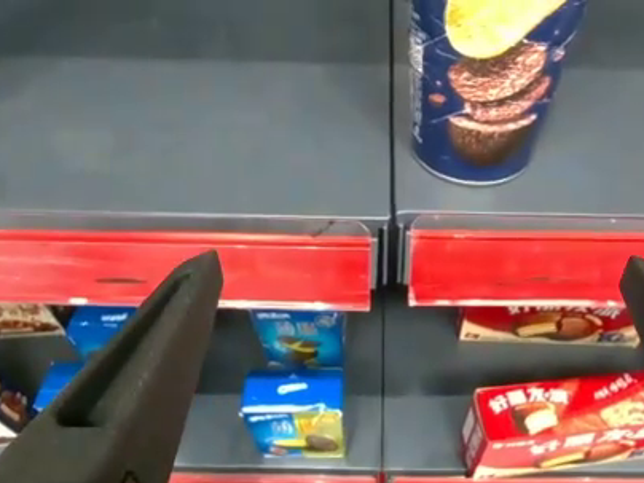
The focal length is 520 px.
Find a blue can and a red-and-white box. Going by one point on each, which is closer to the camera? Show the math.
Blue can: at (488, 45), depth ≈ 23.4 cm
Red-and-white box: at (544, 424), depth ≈ 51.0 cm
Compare the depths: 23.4 < 51.0
Answer: blue can
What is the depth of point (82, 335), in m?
0.536
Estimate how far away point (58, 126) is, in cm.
30.1
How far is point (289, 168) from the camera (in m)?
0.288
